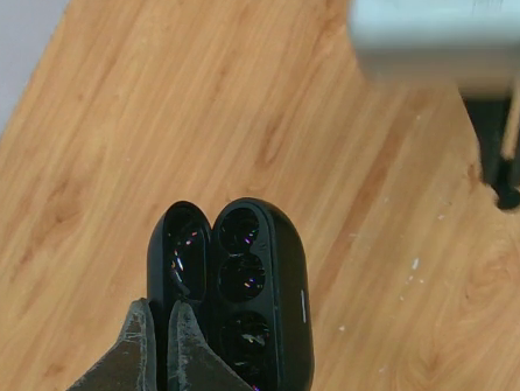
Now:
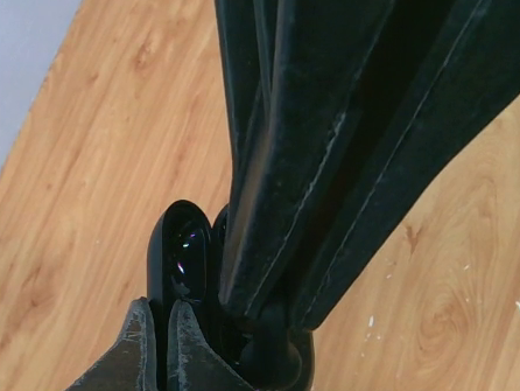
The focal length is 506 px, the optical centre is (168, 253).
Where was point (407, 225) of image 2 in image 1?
[469, 163]
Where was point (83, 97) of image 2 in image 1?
[122, 0]
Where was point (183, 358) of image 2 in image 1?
on the gripper
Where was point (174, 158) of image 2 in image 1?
[216, 73]
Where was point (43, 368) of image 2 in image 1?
[65, 285]
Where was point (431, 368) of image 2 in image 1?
[476, 318]
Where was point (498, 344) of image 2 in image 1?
out of view
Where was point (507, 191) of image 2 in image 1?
out of view
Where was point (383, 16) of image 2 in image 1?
moved
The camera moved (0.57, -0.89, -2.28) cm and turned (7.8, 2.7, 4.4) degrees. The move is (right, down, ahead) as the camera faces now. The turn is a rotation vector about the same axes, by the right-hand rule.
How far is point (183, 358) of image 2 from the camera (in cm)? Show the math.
Match in image 1: it moves with the camera, so can't triangulate
Depth by eye ≈ 9.9 cm
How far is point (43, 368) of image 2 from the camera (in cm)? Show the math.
Match in image 1: (65, 285)
Lens distortion: small
Corrected for the turn = (65, 285) rotated by (-7.8, -2.7, -4.4) degrees = (43, 365)
Disparity in y = 365 − 368 = -3 px, too small to triangulate
Depth by eye ≈ 52.8 cm
